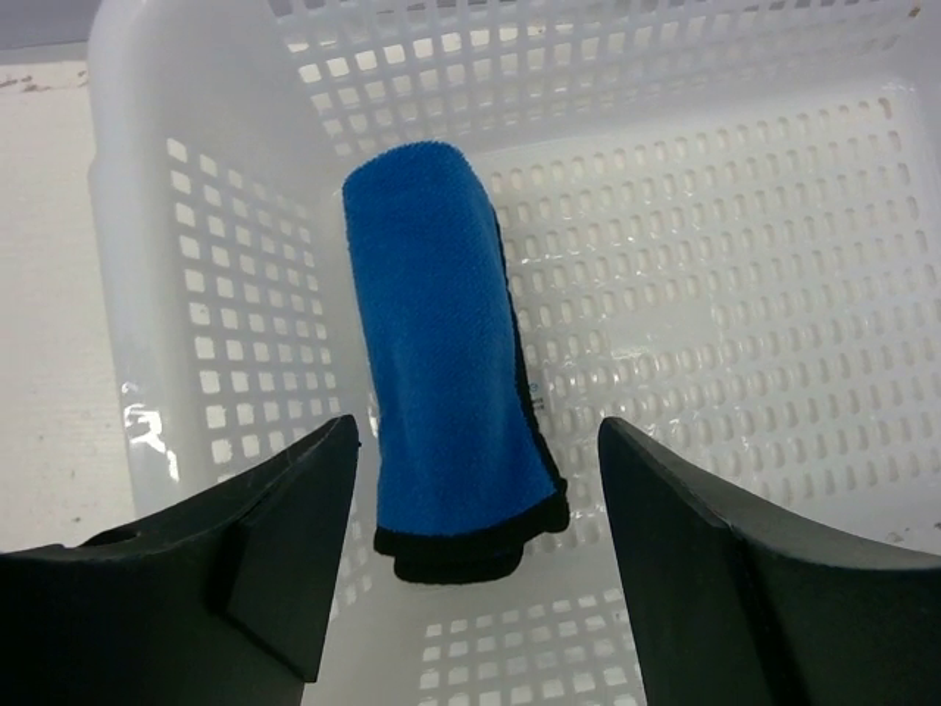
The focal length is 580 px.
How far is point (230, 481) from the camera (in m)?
0.100
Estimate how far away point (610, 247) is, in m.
0.255
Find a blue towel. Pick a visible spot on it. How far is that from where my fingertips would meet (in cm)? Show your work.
Where the fingertips would meet: pixel (476, 431), depth ≈ 14.9 cm
Blue towel: pixel (472, 484), depth ≈ 19.8 cm
Ahead = object depth - fingertip depth = 19.8 - 14.9 = 4.9 cm
Right of the fingertips ≈ -0.2 cm
Down from the fingertips ≈ 2.4 cm
Straight-line distance = sqrt(ahead^2 + right^2 + down^2) = sqrt(4.9^2 + (-0.2)^2 + 2.4^2) = 5.5 cm
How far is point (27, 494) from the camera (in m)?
0.254
